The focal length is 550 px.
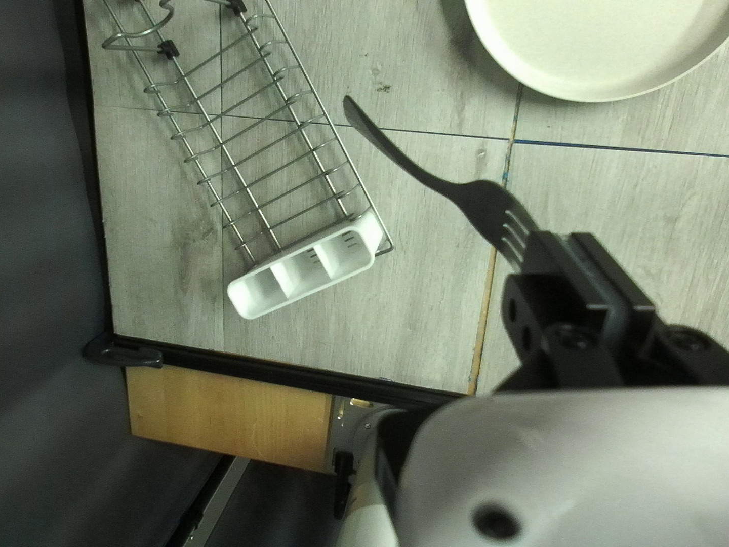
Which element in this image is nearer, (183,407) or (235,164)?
(235,164)

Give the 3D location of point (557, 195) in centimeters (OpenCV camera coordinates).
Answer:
(19.5, -7.9, 56.2)

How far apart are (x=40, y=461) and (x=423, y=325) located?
1.521ft

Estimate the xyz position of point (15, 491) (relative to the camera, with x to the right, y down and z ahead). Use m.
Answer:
(-0.375, 0.234, 0.571)

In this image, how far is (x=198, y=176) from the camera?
2.033ft

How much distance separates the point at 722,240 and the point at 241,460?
2.724 ft

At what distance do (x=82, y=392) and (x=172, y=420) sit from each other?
0.427 ft

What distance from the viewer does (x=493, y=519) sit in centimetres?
6.7

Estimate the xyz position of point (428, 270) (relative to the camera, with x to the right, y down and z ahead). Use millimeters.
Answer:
(71, -4, 613)

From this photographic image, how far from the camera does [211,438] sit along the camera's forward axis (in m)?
0.75

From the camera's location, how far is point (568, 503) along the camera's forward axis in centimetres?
6.7

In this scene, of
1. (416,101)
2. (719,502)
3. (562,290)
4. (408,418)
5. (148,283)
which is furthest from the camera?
(148,283)

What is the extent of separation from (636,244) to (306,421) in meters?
0.44

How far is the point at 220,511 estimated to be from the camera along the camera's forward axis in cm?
89.7

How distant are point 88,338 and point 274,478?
0.47 meters

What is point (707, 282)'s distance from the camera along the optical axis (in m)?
0.57

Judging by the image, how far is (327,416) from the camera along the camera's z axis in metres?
0.70

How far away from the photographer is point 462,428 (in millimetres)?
77

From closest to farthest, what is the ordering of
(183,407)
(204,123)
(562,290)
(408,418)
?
(408,418)
(562,290)
(204,123)
(183,407)

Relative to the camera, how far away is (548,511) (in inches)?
2.63

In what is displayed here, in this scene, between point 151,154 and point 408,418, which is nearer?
point 408,418

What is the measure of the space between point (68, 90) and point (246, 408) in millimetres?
446
